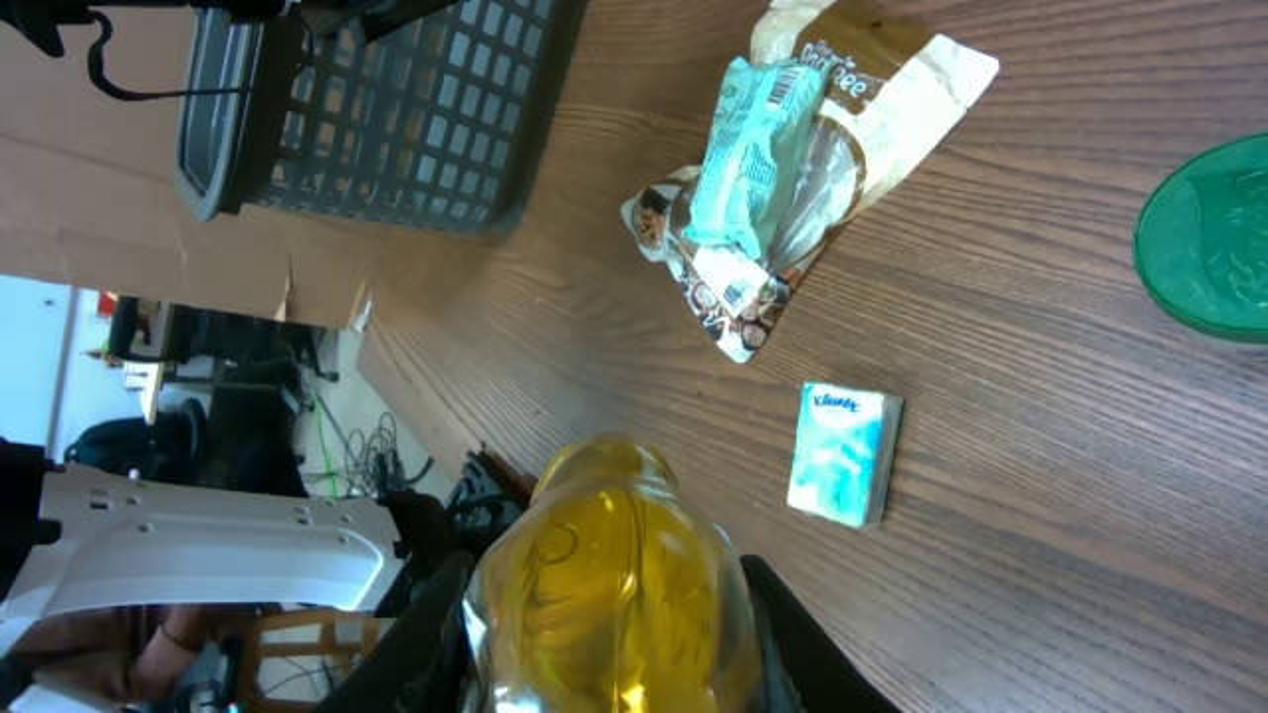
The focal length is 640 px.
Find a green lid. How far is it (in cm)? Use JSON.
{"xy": [1203, 216], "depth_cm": 21.1}
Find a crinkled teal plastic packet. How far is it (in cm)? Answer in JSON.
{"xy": [773, 96], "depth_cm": 37.9}
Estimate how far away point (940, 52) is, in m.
0.361
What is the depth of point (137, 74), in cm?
71.1
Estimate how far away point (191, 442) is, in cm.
353.2
